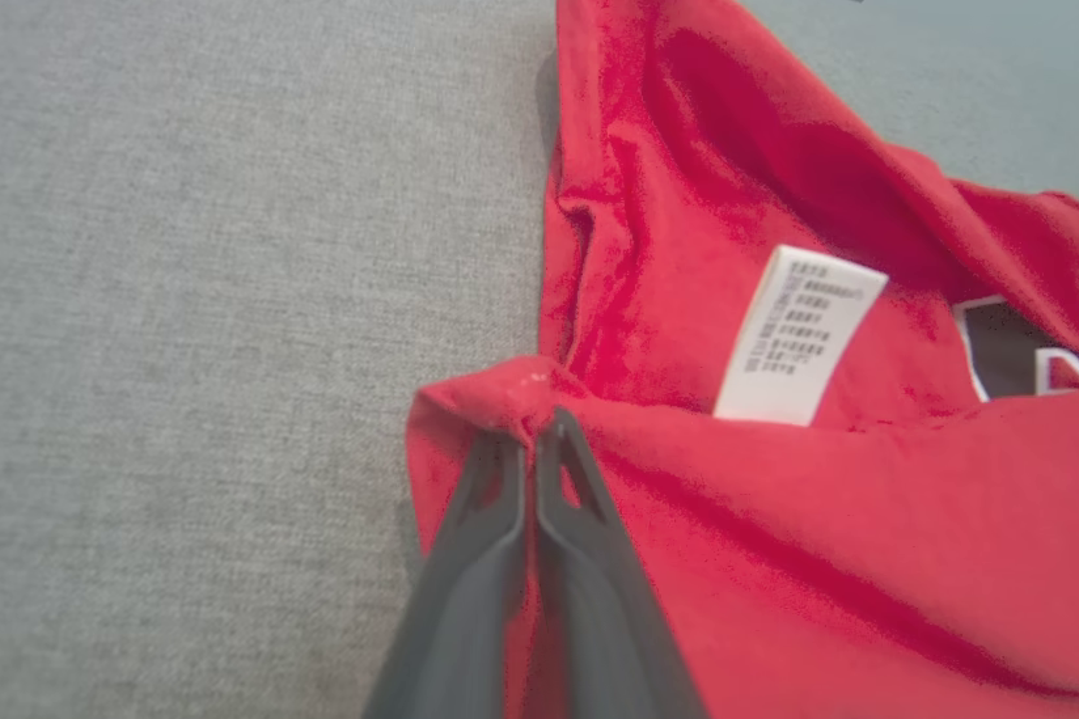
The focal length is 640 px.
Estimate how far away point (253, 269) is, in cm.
14.5
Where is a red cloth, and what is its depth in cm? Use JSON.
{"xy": [951, 569], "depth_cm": 12.8}
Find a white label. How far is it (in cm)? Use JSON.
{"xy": [817, 290], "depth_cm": 11.3}
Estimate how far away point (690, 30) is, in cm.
16.8
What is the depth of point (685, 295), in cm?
15.9
